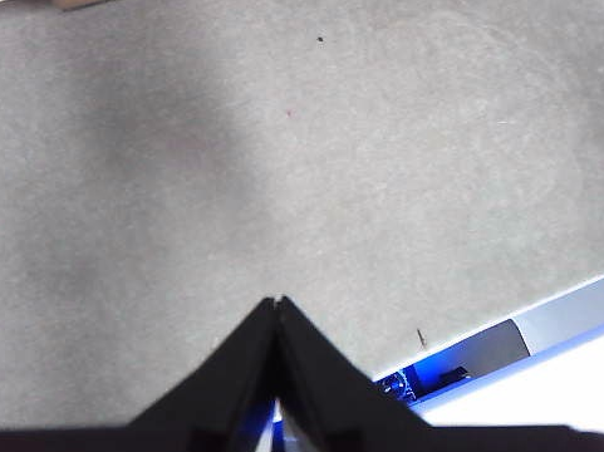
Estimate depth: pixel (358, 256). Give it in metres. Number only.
0.311
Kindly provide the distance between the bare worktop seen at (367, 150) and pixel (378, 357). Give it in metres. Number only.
0.113
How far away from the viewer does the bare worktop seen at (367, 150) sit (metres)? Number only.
0.322
